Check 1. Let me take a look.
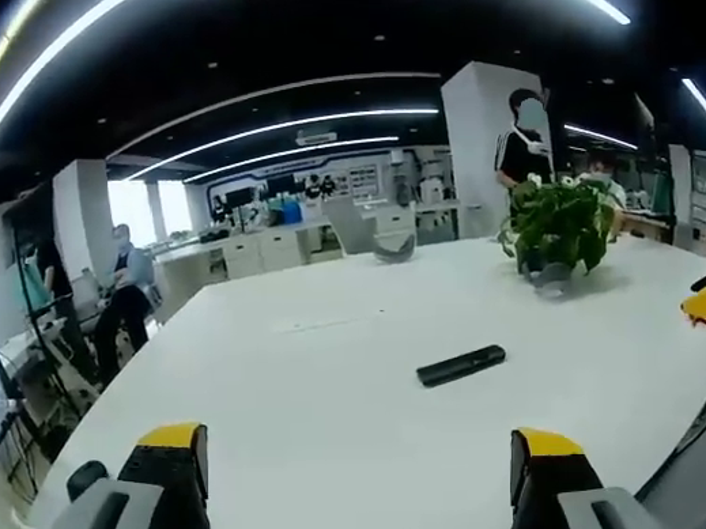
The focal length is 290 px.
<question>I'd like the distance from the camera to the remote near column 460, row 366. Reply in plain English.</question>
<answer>I'd estimate 1.3ft.</answer>
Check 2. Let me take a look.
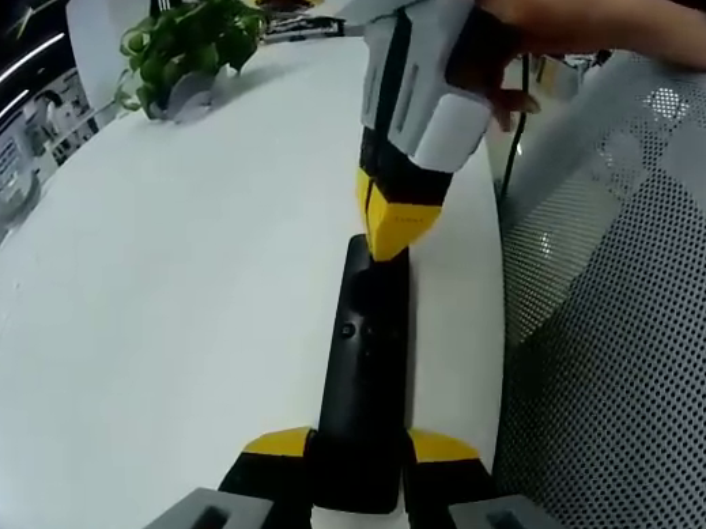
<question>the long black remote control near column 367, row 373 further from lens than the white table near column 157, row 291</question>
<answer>No.</answer>
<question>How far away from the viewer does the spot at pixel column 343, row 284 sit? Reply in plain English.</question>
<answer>Around 0.5ft.</answer>
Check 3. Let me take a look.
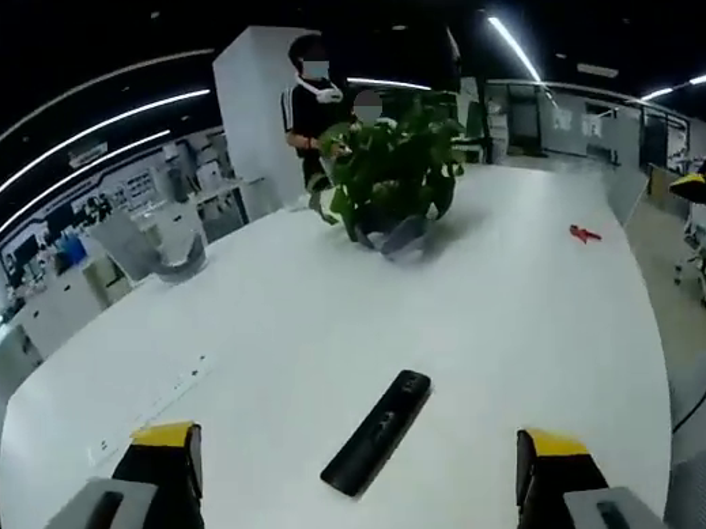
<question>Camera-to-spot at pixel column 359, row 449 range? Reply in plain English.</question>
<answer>Close to 0.7ft.</answer>
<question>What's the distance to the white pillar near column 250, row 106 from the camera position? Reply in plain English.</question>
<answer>Roughly 6.3ft.</answer>
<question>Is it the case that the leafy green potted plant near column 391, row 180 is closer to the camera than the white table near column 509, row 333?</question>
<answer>No.</answer>
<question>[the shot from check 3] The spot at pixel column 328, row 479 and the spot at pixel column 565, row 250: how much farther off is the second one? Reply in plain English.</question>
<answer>0.9ft behind.</answer>
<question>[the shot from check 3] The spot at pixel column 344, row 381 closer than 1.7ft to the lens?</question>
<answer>Yes.</answer>
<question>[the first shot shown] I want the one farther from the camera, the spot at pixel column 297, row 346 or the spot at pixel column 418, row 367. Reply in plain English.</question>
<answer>The spot at pixel column 297, row 346 is deeper.</answer>
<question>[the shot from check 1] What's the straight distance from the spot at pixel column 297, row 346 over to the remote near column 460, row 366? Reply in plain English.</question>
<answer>Around 1.1ft.</answer>
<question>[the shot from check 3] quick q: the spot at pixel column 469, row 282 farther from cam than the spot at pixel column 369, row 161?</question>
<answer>No.</answer>
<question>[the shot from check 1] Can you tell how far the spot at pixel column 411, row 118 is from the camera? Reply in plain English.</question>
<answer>Depth: 15.3ft.</answer>
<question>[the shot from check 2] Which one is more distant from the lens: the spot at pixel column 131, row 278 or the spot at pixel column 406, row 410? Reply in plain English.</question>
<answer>The spot at pixel column 131, row 278 is deeper.</answer>
